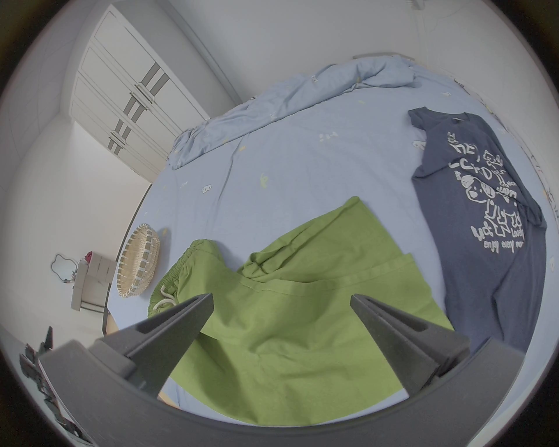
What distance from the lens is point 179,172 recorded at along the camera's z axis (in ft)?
2.35

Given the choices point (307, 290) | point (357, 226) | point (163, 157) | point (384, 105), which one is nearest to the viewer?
point (307, 290)

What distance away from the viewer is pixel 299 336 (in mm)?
157

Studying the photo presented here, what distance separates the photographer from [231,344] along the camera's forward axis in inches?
7.71

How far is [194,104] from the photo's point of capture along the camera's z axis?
866mm

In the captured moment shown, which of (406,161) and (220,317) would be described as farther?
(406,161)

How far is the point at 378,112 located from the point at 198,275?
23.10 inches

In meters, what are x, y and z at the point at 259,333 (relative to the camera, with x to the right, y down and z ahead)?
(-0.021, 0.119, 0.140)

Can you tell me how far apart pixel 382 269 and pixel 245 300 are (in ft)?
0.61

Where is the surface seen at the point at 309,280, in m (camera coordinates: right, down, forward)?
(0.042, 0.077, 0.197)

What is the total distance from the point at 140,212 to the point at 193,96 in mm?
930

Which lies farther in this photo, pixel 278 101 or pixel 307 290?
pixel 278 101

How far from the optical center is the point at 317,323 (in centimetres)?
16.6

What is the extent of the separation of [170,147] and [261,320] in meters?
1.78

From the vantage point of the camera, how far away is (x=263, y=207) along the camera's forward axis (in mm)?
313

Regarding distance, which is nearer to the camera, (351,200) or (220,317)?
(220,317)

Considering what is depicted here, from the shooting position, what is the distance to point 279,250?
237 mm

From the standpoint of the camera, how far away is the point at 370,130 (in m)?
0.29

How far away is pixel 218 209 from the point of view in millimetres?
380

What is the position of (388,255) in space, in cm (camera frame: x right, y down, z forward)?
(14.6, 4.2, 17.1)

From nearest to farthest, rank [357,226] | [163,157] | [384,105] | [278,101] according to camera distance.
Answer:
[357,226]
[384,105]
[278,101]
[163,157]

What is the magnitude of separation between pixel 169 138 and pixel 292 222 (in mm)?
1608

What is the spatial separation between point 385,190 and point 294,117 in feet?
1.36
